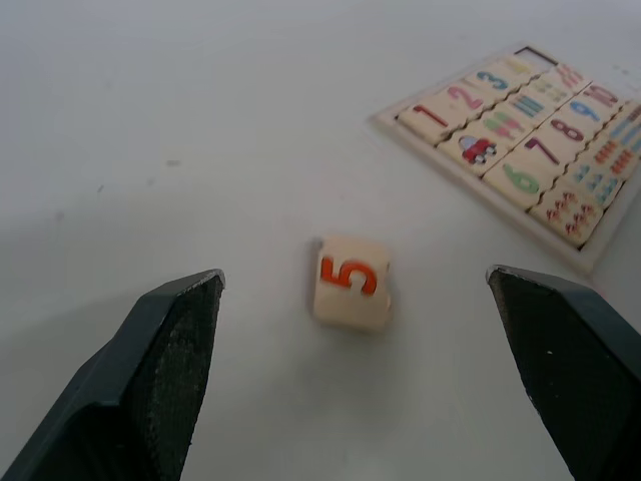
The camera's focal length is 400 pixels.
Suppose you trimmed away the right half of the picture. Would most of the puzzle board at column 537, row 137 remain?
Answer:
no
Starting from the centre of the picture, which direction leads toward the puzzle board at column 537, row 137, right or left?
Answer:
right
